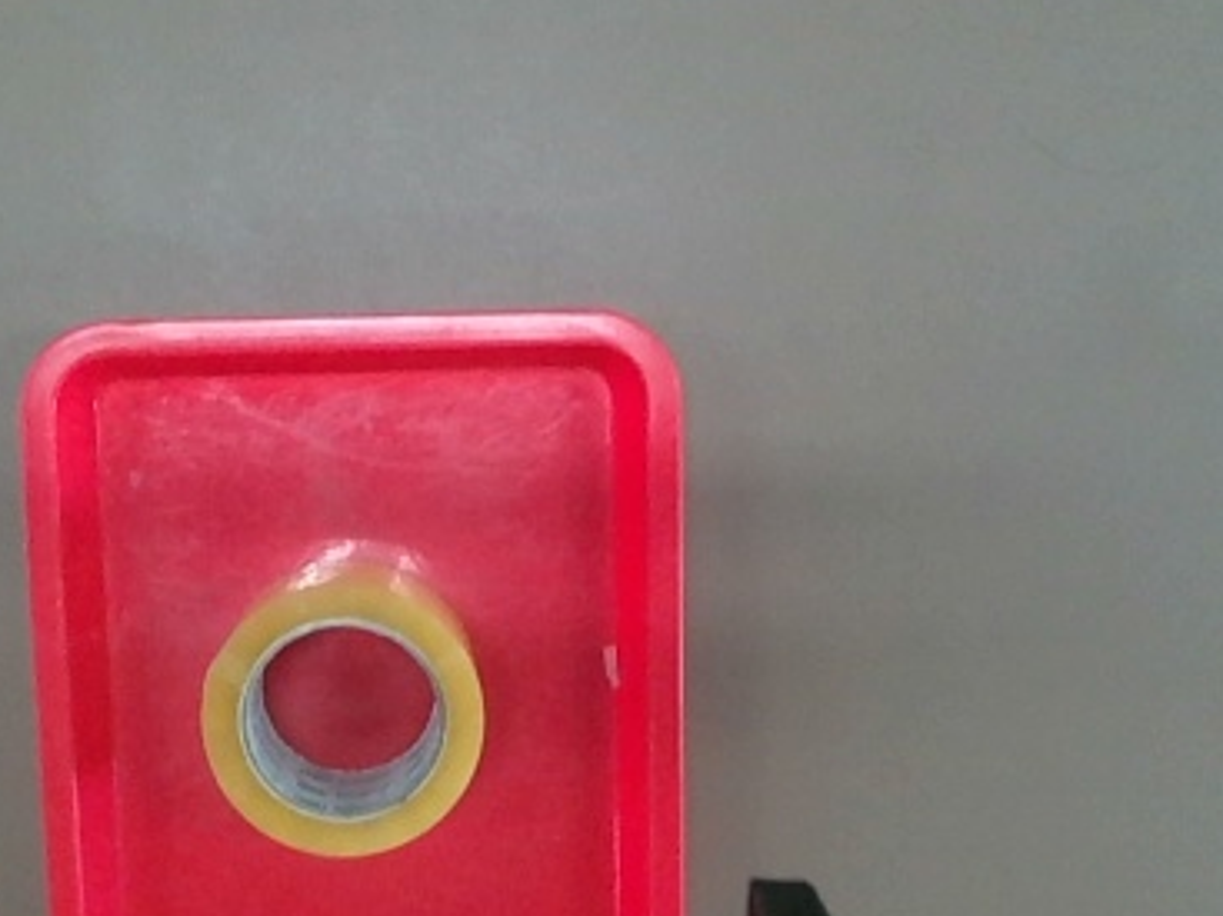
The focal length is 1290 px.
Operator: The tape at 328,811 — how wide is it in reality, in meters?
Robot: 0.111 m.
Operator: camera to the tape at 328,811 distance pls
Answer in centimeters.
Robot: 52.0 cm.
